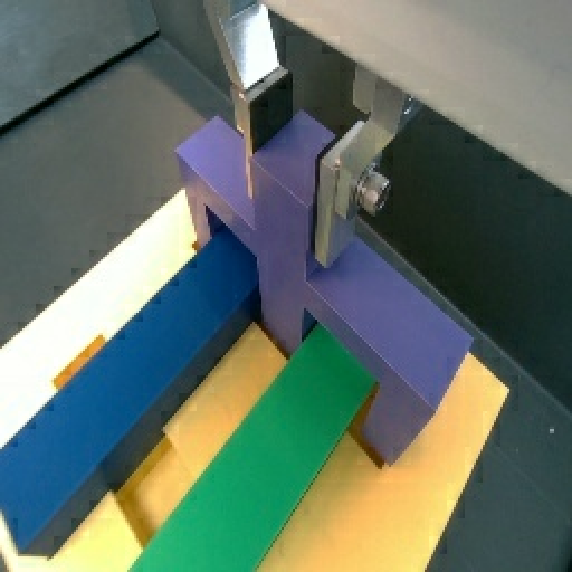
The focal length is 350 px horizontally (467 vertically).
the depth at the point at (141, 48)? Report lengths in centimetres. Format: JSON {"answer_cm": 42.1}
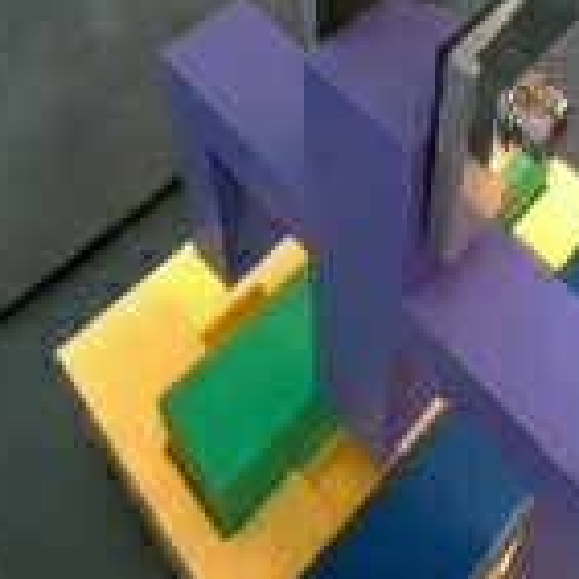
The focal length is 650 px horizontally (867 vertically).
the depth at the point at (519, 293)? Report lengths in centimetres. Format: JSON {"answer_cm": 14.6}
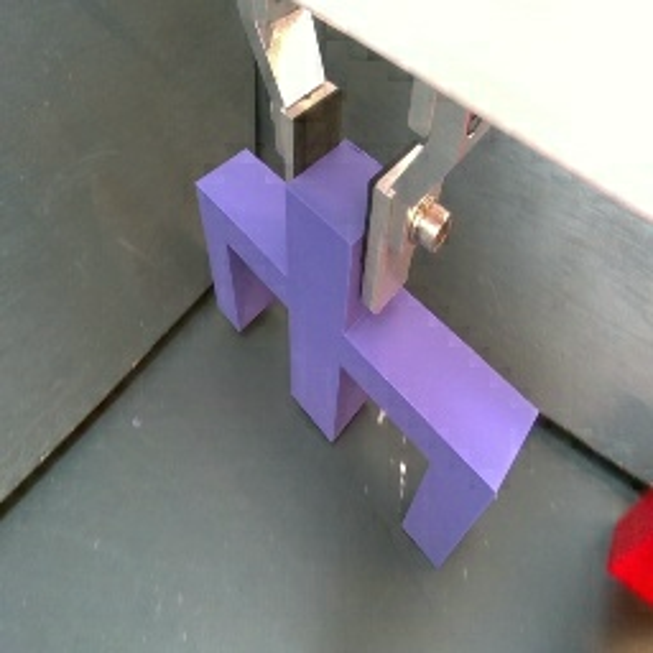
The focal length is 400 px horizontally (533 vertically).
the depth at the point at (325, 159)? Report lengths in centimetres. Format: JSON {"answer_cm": 15.2}
